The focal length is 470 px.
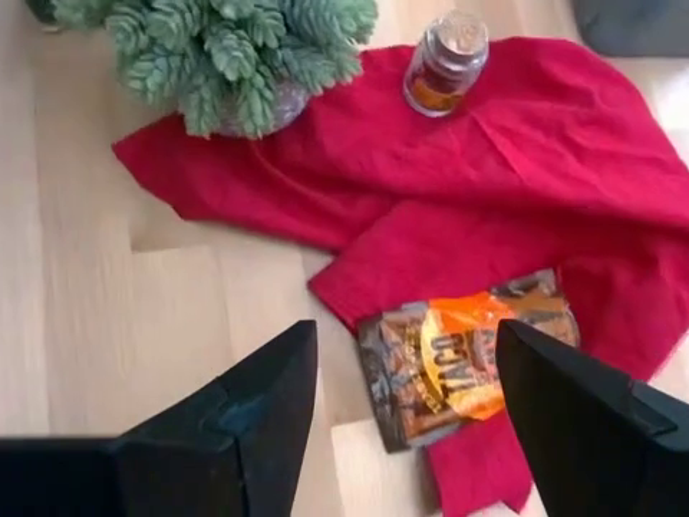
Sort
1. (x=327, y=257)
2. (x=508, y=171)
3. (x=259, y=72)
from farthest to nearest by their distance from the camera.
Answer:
(x=327, y=257) > (x=508, y=171) > (x=259, y=72)

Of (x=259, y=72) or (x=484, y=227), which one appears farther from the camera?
(x=484, y=227)

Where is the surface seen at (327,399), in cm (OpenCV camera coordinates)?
(-0.9, 8.1, 26.6)

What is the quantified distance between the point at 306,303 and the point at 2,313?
0.162 metres

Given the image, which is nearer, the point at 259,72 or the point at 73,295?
the point at 259,72

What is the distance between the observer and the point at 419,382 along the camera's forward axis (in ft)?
0.860

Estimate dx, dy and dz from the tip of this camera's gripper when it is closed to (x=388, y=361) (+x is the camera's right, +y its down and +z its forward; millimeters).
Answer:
(10, 40, 155)

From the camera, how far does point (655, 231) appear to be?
0.257 metres

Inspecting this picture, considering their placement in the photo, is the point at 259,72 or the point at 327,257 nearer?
the point at 259,72

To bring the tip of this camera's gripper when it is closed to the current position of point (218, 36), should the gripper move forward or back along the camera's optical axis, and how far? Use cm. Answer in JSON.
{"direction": "forward", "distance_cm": 7.8}

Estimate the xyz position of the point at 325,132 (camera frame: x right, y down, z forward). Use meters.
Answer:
(-0.011, -0.076, 0.283)

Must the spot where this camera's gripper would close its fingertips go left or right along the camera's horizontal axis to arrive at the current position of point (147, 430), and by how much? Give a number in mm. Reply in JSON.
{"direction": "left", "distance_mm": 40}

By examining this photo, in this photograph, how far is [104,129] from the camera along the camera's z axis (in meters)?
0.283

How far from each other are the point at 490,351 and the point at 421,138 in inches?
5.22

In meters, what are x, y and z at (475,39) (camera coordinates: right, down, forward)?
(0.075, -0.125, 0.261)

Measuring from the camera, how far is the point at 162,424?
0.059 metres

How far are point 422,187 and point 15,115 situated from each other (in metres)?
0.242

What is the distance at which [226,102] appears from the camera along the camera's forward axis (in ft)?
0.717

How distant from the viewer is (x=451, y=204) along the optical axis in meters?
0.272

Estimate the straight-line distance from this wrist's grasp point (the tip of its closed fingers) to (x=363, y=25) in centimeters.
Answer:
16.1

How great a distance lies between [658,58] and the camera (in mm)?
353

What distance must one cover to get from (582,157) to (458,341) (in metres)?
0.133

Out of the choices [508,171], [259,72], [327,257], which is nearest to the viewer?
[259,72]

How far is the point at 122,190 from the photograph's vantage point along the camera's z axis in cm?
27.6

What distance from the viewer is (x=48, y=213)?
0.880 feet

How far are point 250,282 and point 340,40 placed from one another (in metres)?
0.142

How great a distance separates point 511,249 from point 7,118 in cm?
30.9
